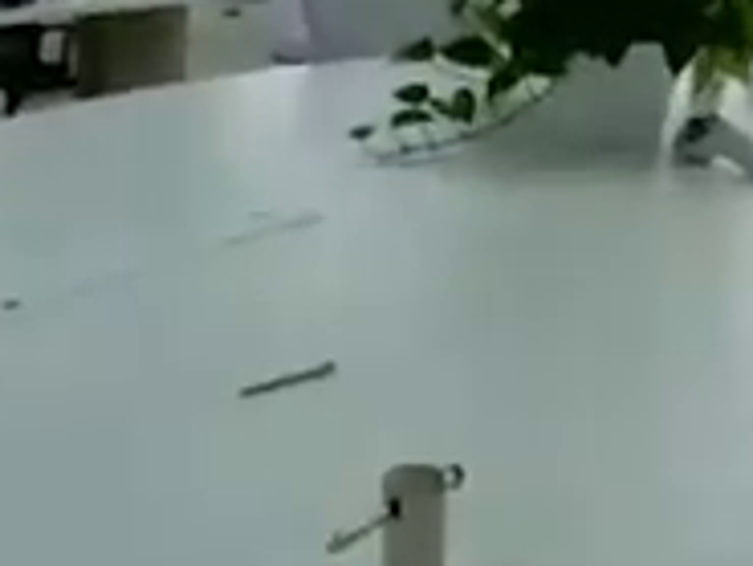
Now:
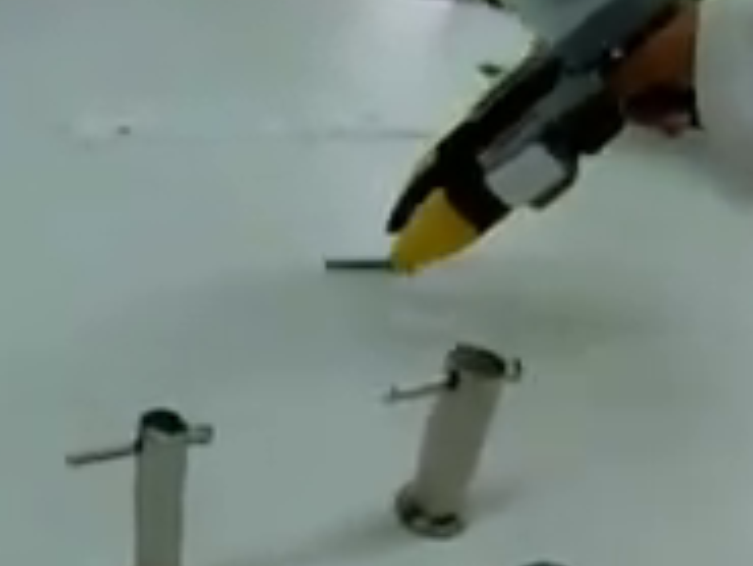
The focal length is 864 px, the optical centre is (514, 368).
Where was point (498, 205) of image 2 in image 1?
moved
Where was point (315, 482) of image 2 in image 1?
out of view
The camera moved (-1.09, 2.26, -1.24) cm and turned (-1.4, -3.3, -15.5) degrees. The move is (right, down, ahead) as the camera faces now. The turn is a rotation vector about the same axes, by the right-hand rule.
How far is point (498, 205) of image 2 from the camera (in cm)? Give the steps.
Match in image 1: it moved, so can't triangulate
Depth ≈ 39.1 cm
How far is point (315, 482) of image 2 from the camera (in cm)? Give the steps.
Match in image 1: out of view, so can't triangulate
Depth ≈ 29.3 cm
